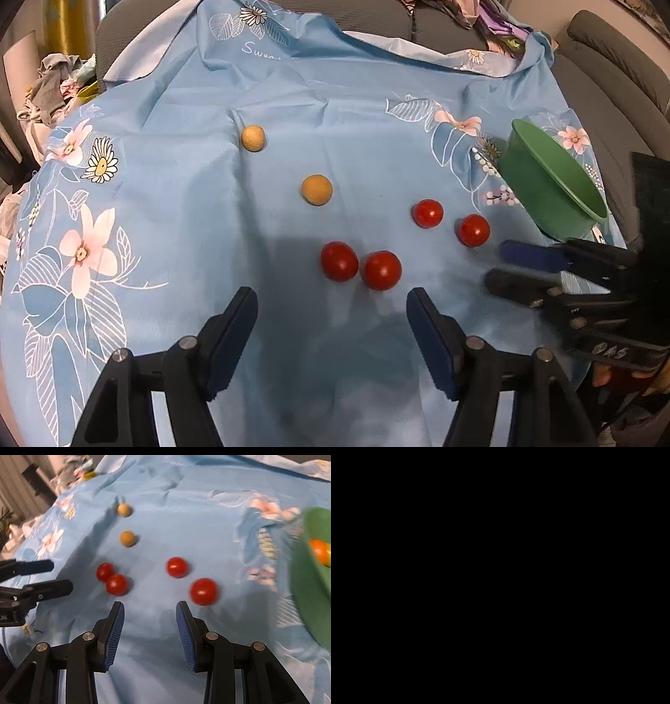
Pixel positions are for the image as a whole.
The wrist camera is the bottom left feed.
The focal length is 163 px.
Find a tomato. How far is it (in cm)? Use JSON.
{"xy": [203, 591], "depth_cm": 16.2}
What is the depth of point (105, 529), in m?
0.298
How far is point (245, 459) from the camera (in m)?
0.381
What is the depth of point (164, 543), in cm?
25.3
